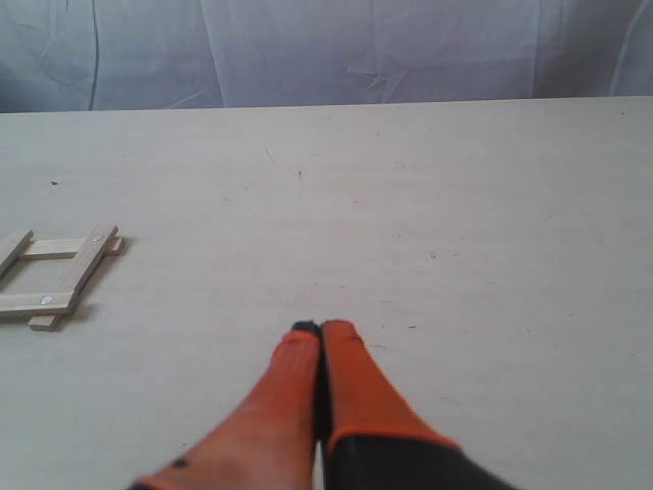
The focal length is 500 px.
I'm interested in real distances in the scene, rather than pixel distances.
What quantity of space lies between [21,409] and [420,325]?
26.2cm

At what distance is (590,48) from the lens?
68.4cm

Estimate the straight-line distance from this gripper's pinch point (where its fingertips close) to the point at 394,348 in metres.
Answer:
0.225

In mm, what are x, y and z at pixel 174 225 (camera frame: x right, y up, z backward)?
(-139, -1, -470)

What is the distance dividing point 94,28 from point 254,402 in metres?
0.850

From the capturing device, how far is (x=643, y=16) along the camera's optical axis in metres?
0.654

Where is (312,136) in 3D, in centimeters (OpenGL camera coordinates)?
(-1.4, 10.5, -59.8)

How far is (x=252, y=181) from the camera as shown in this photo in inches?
20.66

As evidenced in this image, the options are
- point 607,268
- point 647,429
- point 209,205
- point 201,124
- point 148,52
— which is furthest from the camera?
point 148,52

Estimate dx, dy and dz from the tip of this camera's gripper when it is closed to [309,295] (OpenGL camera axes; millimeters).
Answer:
(-11, -22, -261)

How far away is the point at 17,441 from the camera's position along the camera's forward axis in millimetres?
299

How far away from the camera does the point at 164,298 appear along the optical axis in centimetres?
38.9

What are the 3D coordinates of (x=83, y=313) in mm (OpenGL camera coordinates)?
(-182, -68, -383)

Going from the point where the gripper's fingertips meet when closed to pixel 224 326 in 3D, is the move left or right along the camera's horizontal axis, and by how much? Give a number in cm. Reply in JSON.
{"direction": "left", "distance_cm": 7.1}

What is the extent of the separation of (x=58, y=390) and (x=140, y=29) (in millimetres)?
611

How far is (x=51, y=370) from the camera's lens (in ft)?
1.118

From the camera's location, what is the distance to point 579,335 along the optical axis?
333mm

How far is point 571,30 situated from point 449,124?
0.240 meters

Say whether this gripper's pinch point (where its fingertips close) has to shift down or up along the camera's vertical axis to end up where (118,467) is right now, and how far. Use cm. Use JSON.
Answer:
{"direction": "down", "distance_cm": 10.3}

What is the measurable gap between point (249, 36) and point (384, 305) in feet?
1.756

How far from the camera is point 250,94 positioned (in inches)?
31.70

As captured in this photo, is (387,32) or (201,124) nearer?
(201,124)

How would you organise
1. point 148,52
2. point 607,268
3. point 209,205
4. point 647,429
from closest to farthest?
point 647,429 < point 607,268 < point 209,205 < point 148,52

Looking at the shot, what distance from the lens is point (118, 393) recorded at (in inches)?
12.65

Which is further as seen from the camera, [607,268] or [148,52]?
[148,52]

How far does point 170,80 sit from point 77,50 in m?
0.154

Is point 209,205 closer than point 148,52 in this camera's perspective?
Yes
